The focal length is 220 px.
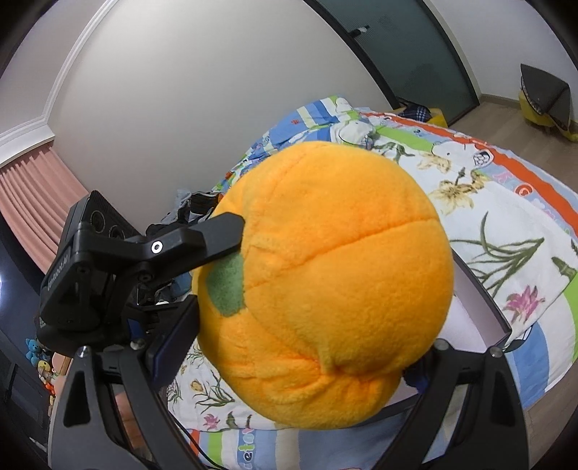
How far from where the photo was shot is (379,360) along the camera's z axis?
65mm

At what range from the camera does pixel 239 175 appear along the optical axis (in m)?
1.007

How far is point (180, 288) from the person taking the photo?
1003 millimetres

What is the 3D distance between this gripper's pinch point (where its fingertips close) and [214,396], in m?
0.478

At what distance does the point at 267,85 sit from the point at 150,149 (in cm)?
92.6

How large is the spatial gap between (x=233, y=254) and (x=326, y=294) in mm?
44

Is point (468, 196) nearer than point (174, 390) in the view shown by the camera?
Yes

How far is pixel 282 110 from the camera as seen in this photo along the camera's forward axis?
4.010ft

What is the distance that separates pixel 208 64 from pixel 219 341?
1519mm

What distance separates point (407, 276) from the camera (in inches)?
2.46

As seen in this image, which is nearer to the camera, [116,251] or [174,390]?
[116,251]

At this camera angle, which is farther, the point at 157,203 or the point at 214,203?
the point at 157,203

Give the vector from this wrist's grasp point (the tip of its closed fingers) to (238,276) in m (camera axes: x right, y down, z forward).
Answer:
(-0.022, -0.020, -0.043)

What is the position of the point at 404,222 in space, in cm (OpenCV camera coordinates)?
(3.9, -0.4, 6.8)

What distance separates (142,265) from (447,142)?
64.2cm

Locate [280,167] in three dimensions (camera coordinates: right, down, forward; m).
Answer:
(-0.004, -0.027, 0.087)

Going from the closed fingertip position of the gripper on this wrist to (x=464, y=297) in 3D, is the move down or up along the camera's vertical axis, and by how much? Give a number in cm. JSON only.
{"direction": "down", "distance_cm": 4.1}

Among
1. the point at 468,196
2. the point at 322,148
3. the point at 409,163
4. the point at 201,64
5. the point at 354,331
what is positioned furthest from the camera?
the point at 201,64

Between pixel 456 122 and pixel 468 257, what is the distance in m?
1.720

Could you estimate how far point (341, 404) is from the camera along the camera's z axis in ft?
0.218

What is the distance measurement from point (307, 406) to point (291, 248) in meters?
0.064

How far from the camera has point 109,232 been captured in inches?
5.21

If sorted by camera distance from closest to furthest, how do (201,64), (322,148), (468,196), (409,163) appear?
(322,148) < (468,196) < (409,163) < (201,64)

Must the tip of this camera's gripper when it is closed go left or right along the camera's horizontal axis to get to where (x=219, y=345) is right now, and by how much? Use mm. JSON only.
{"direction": "left", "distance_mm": 33}

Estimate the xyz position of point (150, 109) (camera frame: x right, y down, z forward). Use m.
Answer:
(-0.962, -0.860, 1.113)

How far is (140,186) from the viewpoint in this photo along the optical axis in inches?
55.61

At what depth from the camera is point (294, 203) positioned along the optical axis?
7.9cm
